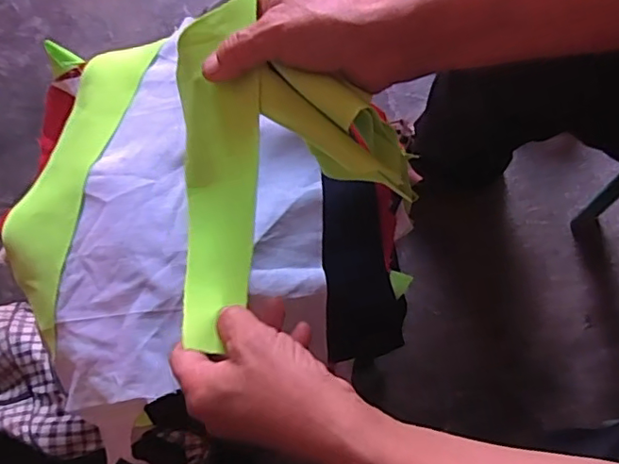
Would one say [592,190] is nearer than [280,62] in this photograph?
No

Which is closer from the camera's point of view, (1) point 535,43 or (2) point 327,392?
(2) point 327,392

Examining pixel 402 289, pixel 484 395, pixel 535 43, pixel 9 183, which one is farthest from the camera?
pixel 9 183

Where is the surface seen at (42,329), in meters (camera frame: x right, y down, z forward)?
(-0.219, 0.083, 0.485)

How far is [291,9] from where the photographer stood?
0.323 metres

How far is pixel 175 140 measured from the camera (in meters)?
0.464

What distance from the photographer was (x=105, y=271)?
1.494ft

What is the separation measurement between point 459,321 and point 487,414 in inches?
4.98

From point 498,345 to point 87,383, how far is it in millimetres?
497

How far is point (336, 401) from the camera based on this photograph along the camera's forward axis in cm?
27.1

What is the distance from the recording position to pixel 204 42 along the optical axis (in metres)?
0.362

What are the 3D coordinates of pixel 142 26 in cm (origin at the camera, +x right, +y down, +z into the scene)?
(-25.1, -31.3, 92.1)

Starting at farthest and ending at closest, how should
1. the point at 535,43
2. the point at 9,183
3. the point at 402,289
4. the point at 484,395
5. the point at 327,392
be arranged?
the point at 9,183, the point at 484,395, the point at 402,289, the point at 535,43, the point at 327,392

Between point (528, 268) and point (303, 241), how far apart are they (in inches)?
16.70

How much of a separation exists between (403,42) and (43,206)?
0.327 meters

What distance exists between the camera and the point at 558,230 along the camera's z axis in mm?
738

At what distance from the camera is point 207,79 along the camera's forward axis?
357 mm

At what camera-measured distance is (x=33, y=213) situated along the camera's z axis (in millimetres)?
491

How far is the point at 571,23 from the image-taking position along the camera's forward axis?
0.318m

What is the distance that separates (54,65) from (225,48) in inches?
11.20

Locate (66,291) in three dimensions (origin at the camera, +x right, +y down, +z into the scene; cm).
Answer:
(-19.3, 5.0, 46.9)

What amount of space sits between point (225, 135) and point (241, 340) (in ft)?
0.441

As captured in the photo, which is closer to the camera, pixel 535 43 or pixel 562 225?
pixel 535 43
